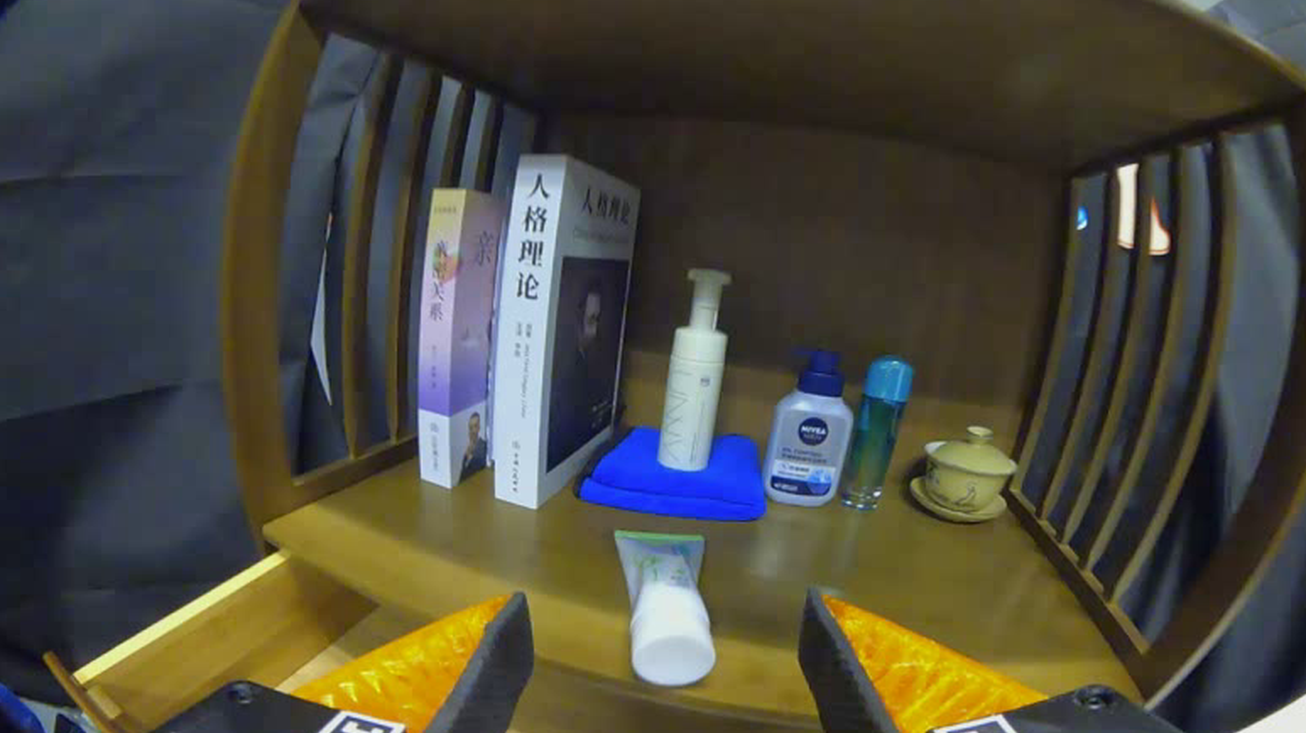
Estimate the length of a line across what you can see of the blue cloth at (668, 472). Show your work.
Actual size: about 12.2 cm
Opposite edges: (595, 467), (759, 480)
Size in pixels = sqrt((759 - 595)^2 + (480 - 467)^2) = 165 px
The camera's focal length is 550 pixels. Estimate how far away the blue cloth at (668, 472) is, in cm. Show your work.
Distance from the camera = focal length * actual size / size in pixels = 550 * 12.2 / 165 = 40.7 cm
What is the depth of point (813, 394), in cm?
39.9
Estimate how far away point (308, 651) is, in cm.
26.6
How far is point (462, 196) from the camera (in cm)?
33.0
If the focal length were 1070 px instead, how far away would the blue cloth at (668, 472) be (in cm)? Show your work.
Distance from the camera = focal length * actual size / size in pixels = 1070 * 12.2 / 165 = 79.1 cm
